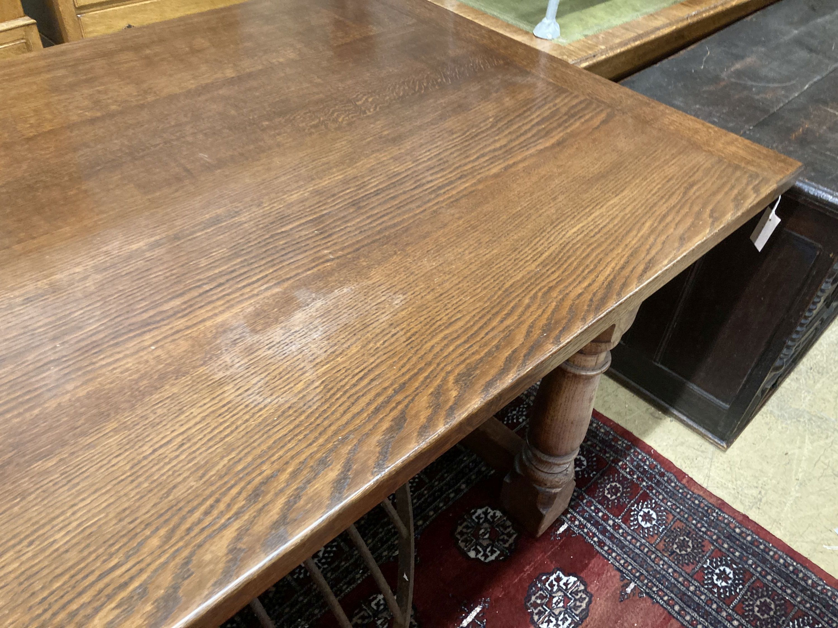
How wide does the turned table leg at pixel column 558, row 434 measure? 0.4 ft
